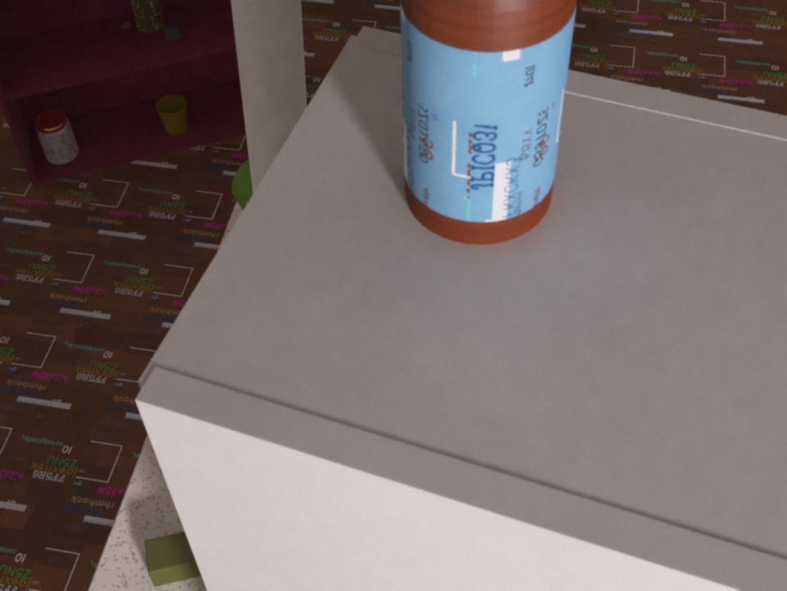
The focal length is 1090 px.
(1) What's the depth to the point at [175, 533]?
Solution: 98.7 centimeters
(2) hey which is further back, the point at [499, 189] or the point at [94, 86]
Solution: the point at [94, 86]
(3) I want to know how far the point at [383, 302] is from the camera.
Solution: 46.8 centimeters
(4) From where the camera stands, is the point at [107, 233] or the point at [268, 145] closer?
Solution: the point at [268, 145]
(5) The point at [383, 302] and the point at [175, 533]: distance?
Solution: 59.3 centimeters
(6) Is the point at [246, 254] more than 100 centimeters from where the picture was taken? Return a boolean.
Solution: false
